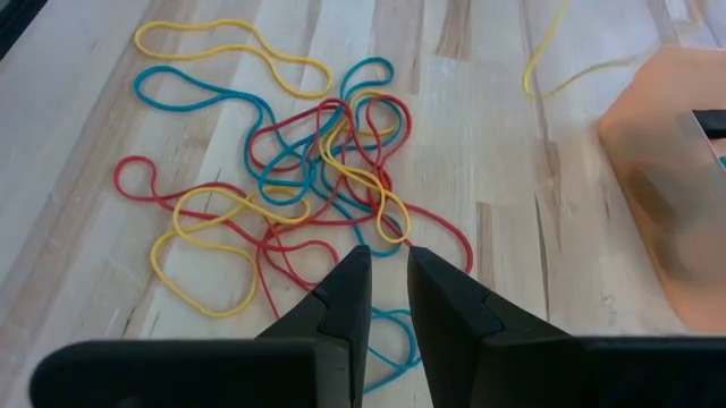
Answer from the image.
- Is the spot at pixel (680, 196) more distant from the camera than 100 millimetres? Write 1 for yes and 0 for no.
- 1
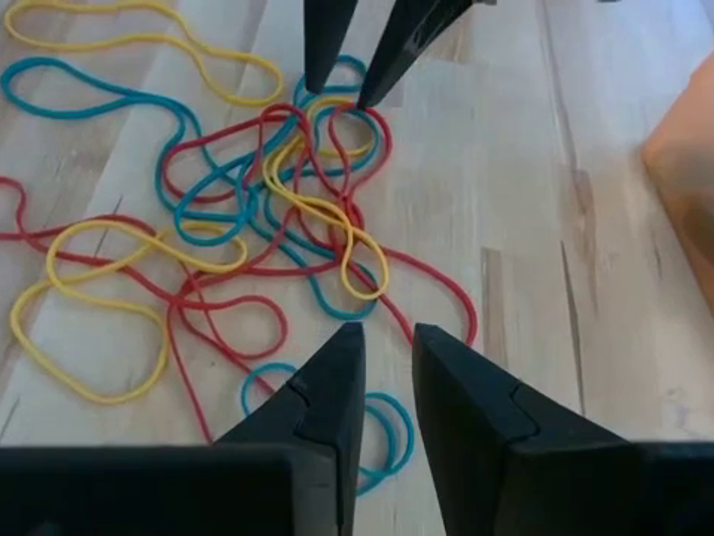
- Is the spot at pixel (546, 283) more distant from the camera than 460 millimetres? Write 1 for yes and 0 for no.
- 0
